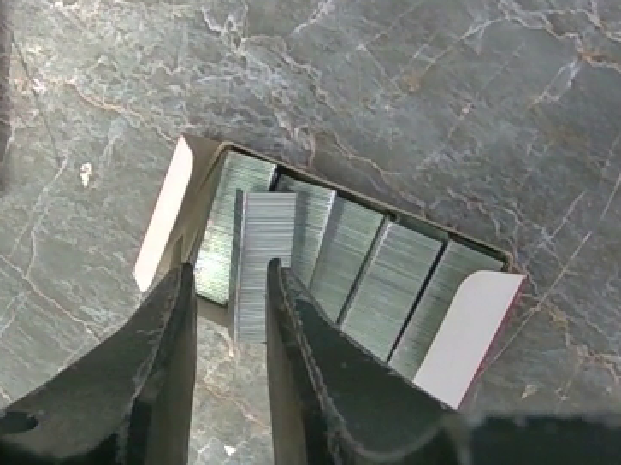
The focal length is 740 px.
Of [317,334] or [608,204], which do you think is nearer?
[317,334]

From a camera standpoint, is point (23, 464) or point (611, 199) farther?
point (611, 199)

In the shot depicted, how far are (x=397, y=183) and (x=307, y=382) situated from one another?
9.1 centimetres

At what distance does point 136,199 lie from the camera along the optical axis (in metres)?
0.179

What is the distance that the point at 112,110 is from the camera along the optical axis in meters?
0.174

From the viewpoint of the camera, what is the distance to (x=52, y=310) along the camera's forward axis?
188 millimetres

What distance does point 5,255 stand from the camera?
0.608 ft

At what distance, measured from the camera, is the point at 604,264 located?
17.4cm

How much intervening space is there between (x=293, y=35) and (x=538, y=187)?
6.5cm

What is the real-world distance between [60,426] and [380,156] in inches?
4.52

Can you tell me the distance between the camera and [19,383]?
7.63 inches

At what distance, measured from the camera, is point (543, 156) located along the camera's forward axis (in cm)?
16.9

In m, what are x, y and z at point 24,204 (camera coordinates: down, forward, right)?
(-0.007, 0.181, -0.073)

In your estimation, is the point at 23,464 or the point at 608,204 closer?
the point at 23,464

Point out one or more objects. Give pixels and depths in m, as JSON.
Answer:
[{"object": "small open tray", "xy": [479, 330], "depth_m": 0.164}]

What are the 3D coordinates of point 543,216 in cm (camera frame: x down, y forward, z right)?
(-0.4, 17.3, 5.2)

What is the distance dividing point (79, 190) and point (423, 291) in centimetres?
8.6

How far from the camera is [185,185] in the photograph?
16.4cm
